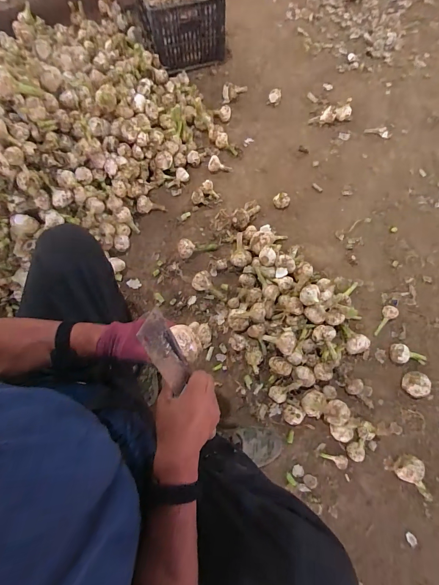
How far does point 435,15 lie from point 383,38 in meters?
0.420

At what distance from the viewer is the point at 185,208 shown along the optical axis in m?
1.134

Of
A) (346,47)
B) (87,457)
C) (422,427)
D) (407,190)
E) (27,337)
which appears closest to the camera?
(87,457)

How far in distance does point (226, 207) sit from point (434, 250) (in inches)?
29.84

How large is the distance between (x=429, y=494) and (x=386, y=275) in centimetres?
64.5

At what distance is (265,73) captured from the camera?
142.3 cm

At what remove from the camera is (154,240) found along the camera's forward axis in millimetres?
1090

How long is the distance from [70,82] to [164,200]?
486 mm

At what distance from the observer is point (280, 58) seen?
4.821 feet

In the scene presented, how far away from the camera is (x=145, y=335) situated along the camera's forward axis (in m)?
0.367

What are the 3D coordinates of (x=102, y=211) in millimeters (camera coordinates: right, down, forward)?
(-399, -274, 1028)

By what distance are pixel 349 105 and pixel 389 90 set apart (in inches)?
10.95

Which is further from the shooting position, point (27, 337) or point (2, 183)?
point (2, 183)

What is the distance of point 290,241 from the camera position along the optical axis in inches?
42.50

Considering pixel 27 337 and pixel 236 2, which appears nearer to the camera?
pixel 27 337

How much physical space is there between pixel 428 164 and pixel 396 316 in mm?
701

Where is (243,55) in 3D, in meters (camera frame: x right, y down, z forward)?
(0.110, -1.089, 1.425)

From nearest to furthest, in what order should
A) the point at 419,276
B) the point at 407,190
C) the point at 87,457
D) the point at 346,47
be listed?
the point at 87,457 → the point at 419,276 → the point at 407,190 → the point at 346,47

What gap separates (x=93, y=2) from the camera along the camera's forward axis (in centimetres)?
148.9

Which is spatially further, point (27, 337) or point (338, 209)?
point (338, 209)

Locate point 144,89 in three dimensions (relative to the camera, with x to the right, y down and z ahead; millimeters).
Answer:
(-297, -802, 1217)

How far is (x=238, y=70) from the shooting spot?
1.428 metres

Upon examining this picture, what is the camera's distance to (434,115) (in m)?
1.328
